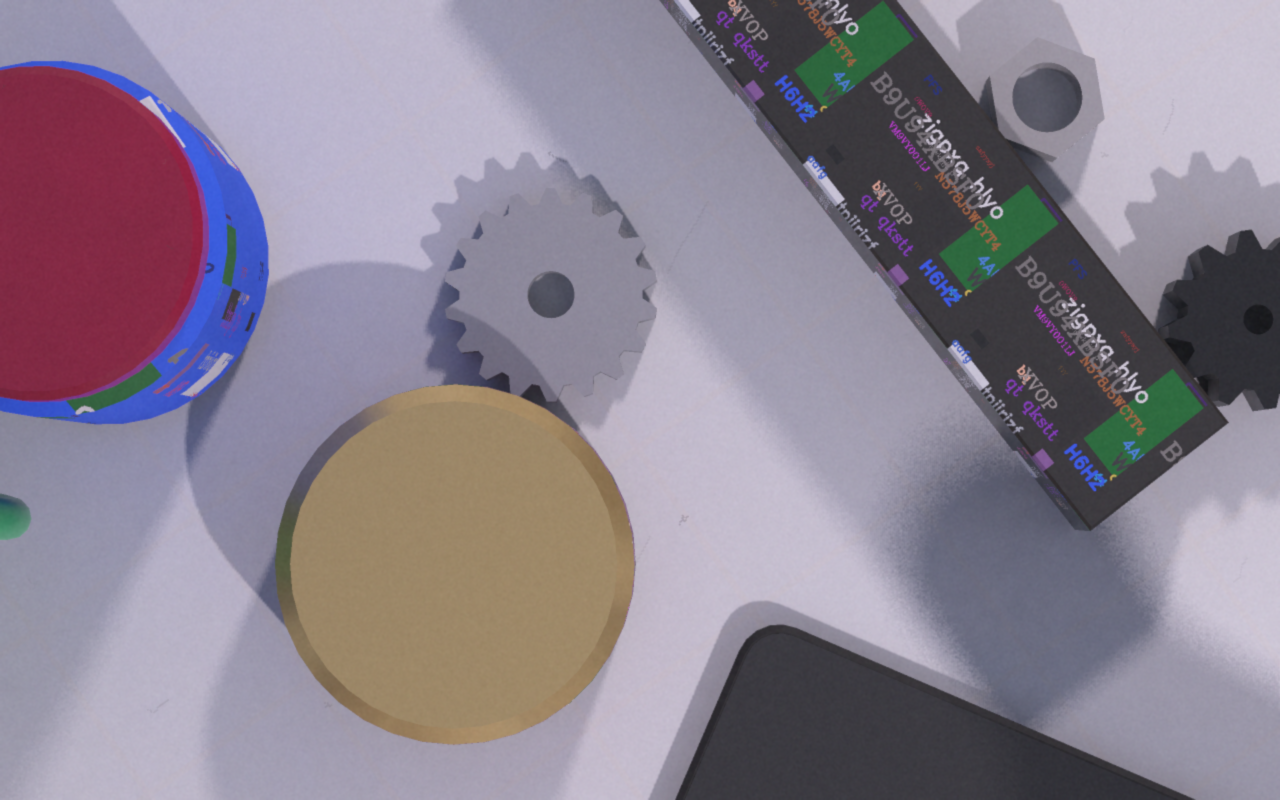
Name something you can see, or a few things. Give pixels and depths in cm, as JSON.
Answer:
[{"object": "nut", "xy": [1058, 62], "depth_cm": 94.8}]

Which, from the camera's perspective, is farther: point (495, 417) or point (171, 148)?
point (495, 417)

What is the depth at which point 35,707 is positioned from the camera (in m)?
0.960

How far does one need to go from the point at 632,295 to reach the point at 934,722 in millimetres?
126

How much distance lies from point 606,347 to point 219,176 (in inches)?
4.73

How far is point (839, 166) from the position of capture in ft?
3.033

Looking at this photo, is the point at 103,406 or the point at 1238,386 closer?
the point at 103,406

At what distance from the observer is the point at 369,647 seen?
0.925 metres

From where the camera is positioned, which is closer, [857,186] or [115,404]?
[115,404]

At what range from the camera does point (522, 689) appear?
0.924m

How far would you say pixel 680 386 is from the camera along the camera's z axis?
0.961 m

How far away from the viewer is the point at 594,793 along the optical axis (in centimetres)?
95.9

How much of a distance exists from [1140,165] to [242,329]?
0.222m

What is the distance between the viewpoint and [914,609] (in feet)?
3.147

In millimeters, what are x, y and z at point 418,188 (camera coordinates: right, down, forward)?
(-54, -52, 963)

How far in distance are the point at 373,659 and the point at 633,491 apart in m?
0.081

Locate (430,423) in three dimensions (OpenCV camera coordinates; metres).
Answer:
(-0.049, 0.006, 0.926)

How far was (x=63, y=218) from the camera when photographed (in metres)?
0.846
